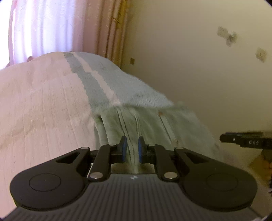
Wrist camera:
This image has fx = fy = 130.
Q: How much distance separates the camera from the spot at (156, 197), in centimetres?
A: 4.8 centimetres
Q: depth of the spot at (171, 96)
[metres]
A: 1.651 metres
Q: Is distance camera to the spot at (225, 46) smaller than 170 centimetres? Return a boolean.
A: true
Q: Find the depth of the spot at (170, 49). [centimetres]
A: 144.0 centimetres
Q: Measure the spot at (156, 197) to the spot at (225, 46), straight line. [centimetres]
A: 141.6 centimetres
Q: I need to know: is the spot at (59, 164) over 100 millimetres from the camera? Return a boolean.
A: false
